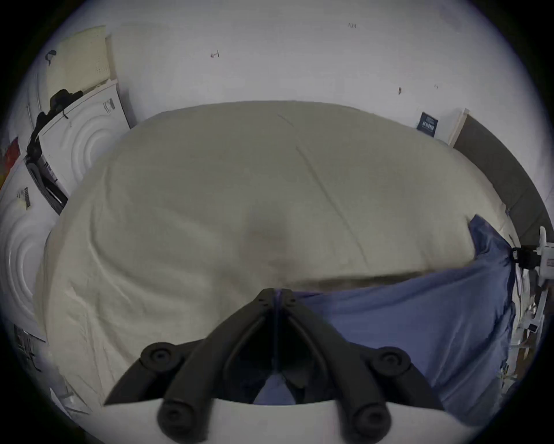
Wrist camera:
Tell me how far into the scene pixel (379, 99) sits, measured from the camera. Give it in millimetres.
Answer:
609
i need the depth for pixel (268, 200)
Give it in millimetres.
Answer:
223
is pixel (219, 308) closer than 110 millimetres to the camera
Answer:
nope
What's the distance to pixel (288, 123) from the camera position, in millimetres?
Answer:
407
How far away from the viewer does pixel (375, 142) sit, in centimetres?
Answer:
37.1
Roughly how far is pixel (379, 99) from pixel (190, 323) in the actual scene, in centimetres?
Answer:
111.3
